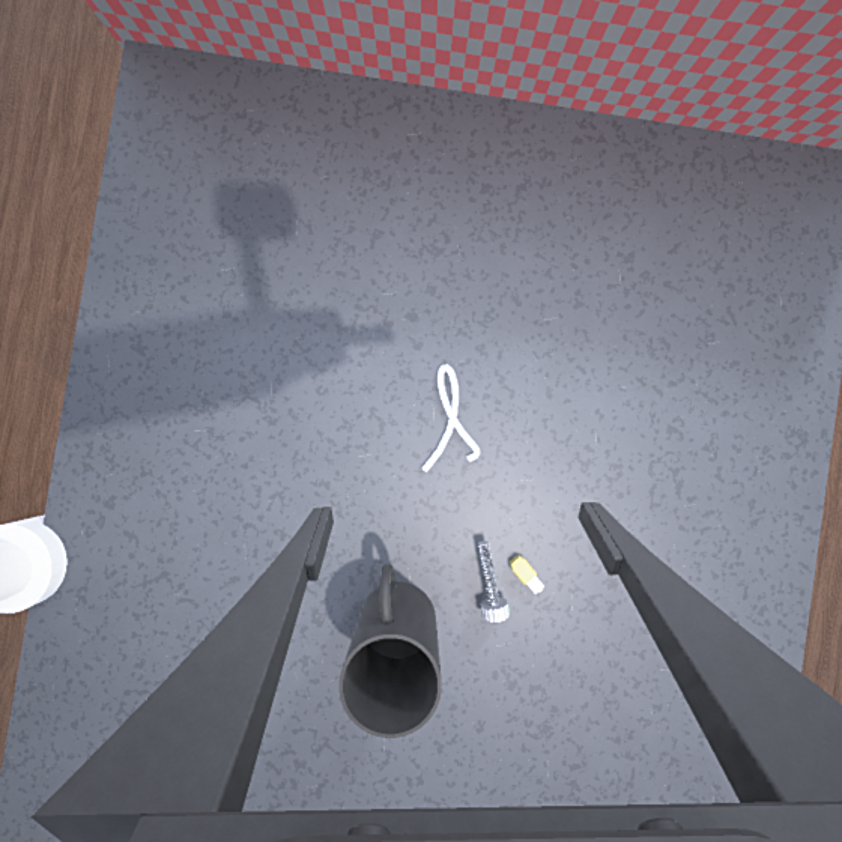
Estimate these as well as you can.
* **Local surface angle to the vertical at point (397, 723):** 0 degrees
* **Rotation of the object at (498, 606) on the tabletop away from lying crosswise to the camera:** 80 degrees
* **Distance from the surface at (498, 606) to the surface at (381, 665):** 133 mm
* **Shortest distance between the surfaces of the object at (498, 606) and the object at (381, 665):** 48 mm
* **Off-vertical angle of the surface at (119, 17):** 0 degrees
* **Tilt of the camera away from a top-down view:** 1 degree
